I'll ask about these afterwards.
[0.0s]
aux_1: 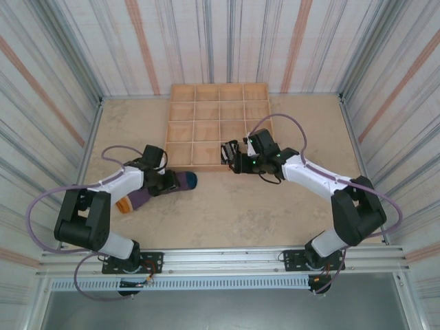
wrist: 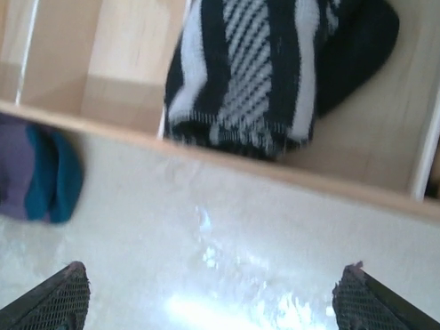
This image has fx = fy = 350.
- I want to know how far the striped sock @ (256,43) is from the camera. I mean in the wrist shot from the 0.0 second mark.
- ~13.5 centimeters
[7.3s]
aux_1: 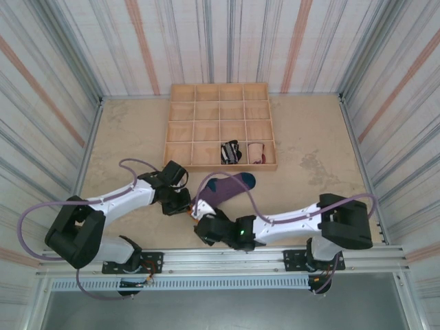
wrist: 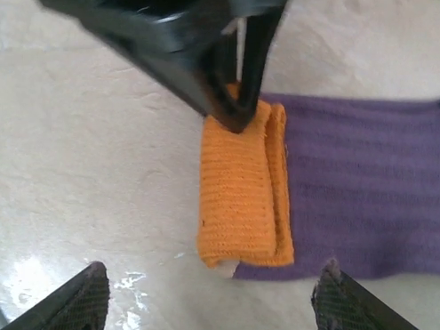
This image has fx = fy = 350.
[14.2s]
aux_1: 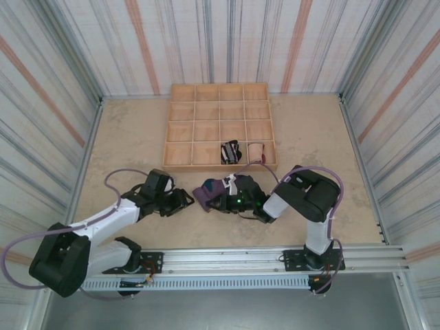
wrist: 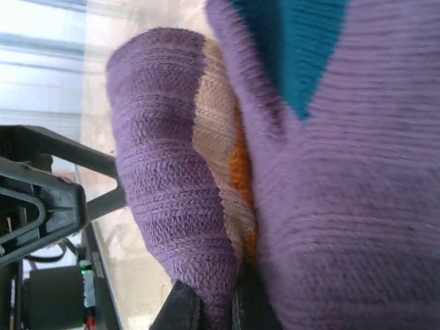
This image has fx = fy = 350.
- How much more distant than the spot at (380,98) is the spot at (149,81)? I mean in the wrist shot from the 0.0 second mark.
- ~6.1 centimeters
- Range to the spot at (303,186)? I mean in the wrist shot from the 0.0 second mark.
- ~13.4 centimeters
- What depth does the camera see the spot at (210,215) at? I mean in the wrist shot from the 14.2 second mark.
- ~8.1 centimeters
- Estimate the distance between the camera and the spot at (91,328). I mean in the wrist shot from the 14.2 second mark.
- ~33.1 centimeters
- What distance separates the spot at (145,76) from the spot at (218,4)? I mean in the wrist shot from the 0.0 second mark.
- ~10.0 centimeters
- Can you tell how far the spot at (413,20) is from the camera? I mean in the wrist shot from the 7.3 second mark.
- ~21.5 centimeters
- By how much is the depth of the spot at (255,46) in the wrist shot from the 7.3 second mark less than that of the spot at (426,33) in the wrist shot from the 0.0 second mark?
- 2.6 centimeters
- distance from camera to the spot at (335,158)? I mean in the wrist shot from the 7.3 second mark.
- ~18.2 centimeters
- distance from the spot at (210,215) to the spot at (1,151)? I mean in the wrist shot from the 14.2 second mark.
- ~14.2 centimeters
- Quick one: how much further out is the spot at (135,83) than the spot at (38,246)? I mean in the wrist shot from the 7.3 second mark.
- ~3.2 centimeters
